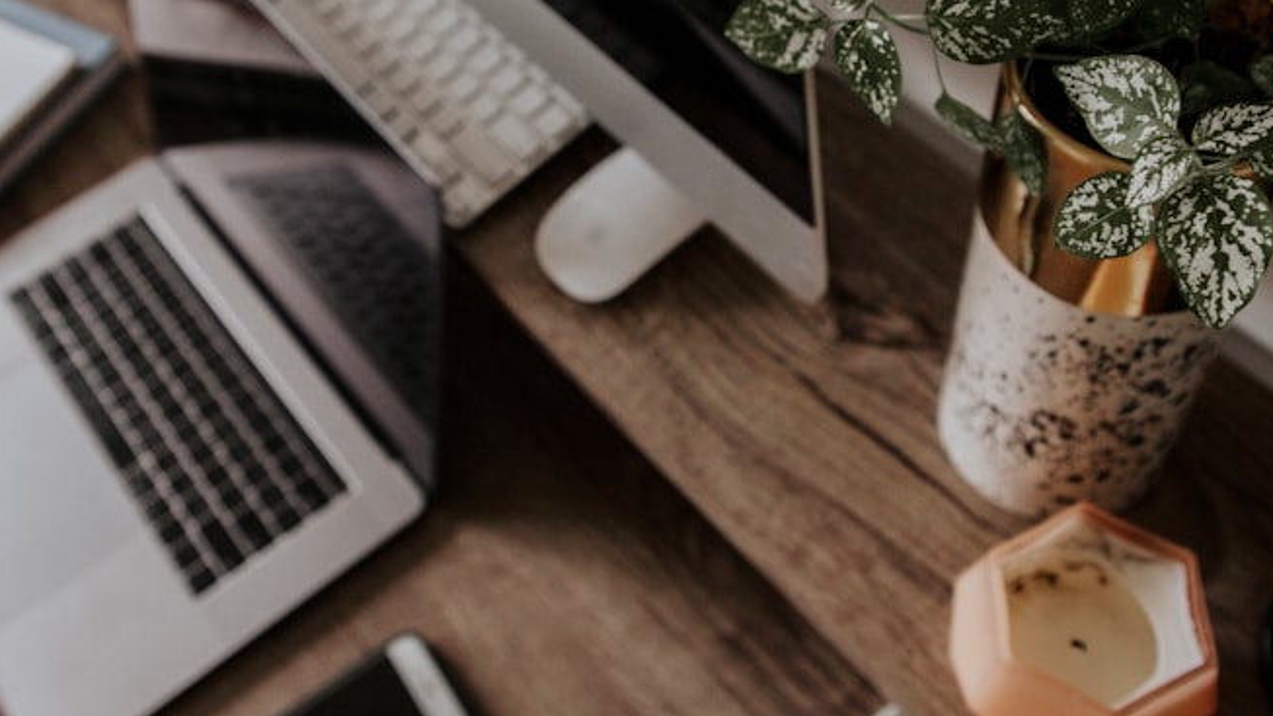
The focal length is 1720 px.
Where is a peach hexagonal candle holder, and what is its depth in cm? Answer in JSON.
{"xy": [1086, 644], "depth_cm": 62.1}
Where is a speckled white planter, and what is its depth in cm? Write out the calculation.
Position in the image: (1061, 389)
Edges: (950, 348), (1176, 434)
Apparent size = sqrt((1176 - 950)^2 + (434 - 348)^2) = 242 px
True size ≈ 8.8 cm
Depth = focal length * true size / apparent size = 1720 * 8.8 / 242 = 62.5 cm
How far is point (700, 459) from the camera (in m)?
0.745
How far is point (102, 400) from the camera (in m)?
0.925
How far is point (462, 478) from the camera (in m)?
0.885
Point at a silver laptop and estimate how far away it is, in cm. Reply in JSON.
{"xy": [164, 420], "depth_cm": 91.1}
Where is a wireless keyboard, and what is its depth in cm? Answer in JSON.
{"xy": [390, 36], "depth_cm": 88.8}
